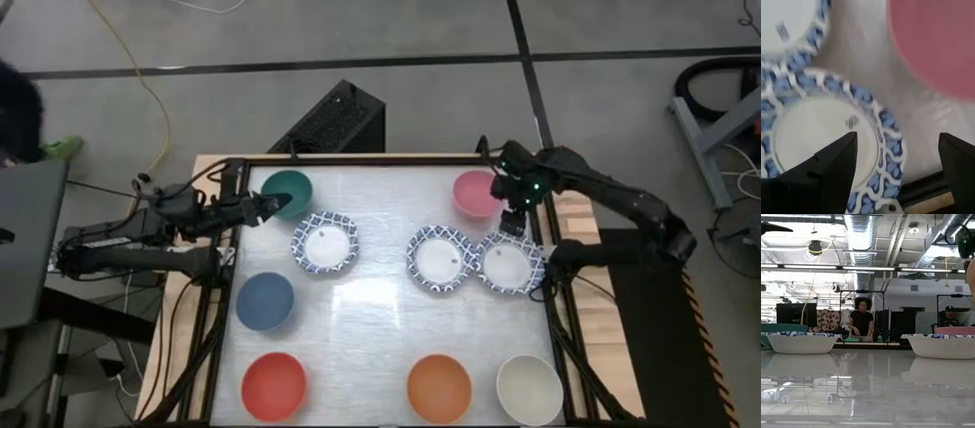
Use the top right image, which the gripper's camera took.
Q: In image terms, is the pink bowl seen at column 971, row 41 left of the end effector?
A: No.
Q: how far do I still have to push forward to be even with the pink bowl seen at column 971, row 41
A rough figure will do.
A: 5 inches.
